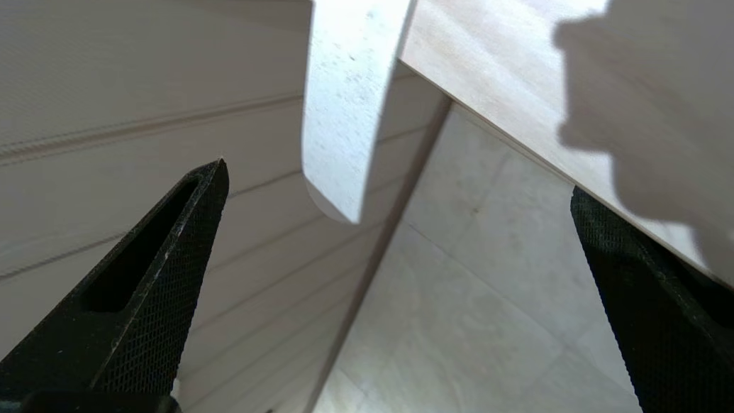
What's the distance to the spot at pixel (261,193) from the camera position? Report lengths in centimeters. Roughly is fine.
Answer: 66cm
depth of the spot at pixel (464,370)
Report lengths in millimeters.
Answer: 1110mm
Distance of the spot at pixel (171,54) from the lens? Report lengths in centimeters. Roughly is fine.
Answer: 42cm
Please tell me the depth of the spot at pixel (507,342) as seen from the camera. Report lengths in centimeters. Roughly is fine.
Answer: 102cm
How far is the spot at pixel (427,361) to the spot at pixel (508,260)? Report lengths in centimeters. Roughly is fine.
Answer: 37cm
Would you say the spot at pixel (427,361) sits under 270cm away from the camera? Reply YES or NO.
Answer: YES
